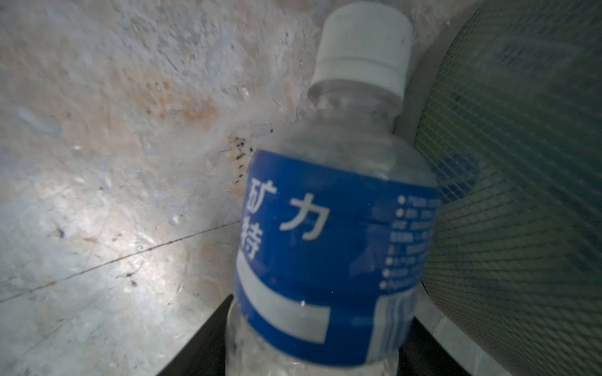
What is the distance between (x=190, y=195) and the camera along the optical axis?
0.090 meters

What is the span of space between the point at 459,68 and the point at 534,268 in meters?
0.080

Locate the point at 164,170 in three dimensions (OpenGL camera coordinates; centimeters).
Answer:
(-5.9, 0.5, -8.5)

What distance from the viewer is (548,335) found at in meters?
0.067

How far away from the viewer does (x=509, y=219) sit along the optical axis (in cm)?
7.2

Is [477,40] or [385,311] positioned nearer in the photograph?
[385,311]

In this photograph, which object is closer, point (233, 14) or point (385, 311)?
point (385, 311)

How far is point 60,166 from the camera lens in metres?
0.075

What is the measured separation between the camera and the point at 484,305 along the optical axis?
0.278 feet

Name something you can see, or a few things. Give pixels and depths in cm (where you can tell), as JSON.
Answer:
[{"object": "clear plastic bottle", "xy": [332, 228]}, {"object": "bin", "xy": [521, 163], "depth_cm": 7.0}]

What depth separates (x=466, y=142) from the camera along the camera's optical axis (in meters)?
0.086

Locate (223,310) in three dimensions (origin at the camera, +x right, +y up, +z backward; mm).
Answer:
(-33, -45, -81)

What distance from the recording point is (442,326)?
0.165 m

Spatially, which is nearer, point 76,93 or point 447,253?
point 76,93

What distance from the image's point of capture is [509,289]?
7.5 centimetres

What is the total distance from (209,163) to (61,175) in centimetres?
4.8

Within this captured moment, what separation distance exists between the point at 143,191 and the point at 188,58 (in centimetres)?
5.2

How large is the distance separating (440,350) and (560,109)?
0.077 meters
